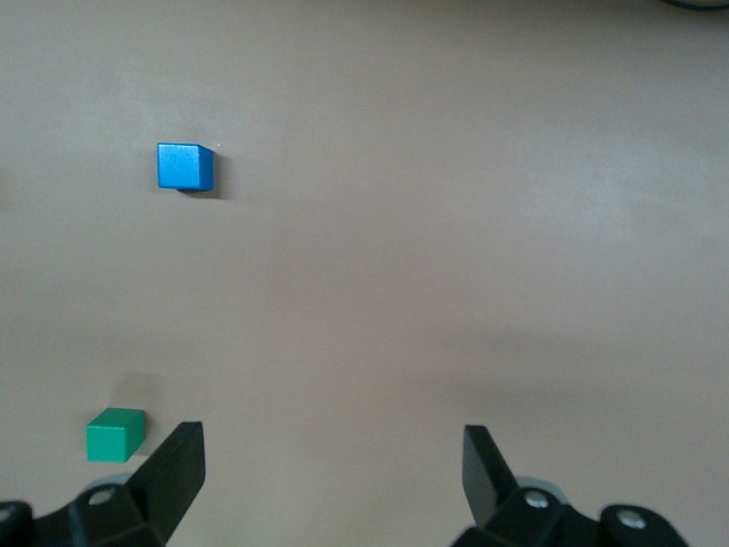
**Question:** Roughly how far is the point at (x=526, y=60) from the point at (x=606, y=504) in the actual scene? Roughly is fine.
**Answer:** Approx. 63 cm.

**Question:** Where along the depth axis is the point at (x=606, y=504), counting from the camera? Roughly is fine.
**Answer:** Approx. 64 cm.

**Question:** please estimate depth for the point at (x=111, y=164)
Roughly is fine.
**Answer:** Approx. 54 cm.

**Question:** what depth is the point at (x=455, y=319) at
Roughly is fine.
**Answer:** Approx. 59 cm.

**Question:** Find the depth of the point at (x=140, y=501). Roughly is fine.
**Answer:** Approx. 11 cm.

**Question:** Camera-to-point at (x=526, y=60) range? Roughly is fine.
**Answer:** Approx. 55 cm.

